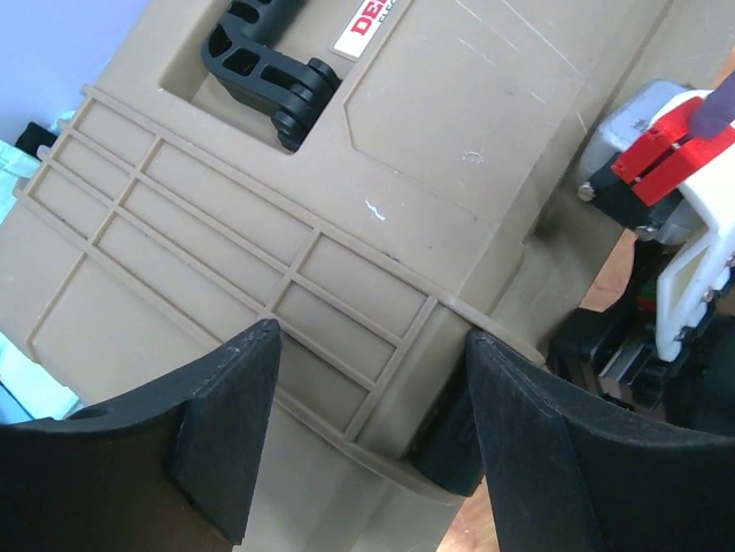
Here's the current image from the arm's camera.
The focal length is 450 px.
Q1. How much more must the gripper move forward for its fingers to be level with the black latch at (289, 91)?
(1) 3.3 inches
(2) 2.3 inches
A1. (1)

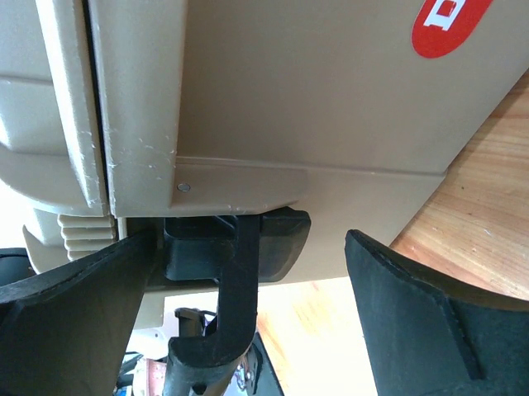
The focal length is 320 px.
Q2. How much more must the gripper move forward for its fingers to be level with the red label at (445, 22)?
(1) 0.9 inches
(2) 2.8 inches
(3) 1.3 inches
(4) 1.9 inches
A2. (3)

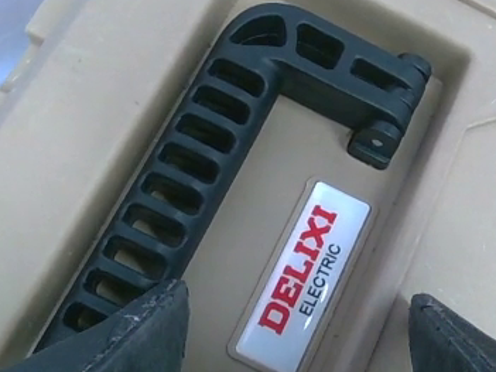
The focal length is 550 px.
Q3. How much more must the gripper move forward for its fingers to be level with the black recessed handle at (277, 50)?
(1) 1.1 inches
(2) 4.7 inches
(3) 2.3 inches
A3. (3)

